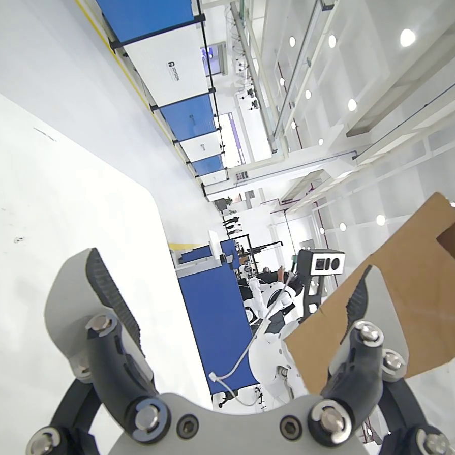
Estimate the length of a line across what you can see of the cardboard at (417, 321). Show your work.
Real span ≈ 9.5 cm
Opposite edges: (382, 245), (438, 365)
Span in pixels = √((438 − 382)² + (365 − 245)²) = 132 px
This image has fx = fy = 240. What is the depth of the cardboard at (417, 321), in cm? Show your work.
Depth = focal length × real span / span in pixels = 240 × 9.5 / 132 = 17.3 cm
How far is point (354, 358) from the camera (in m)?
0.08
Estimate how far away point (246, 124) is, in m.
6.63
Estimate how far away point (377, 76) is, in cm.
414.7
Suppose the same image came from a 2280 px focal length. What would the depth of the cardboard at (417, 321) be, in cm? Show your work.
Depth = focal length × real span / span in pixels = 2280 × 9.5 / 132 = 164.1 cm
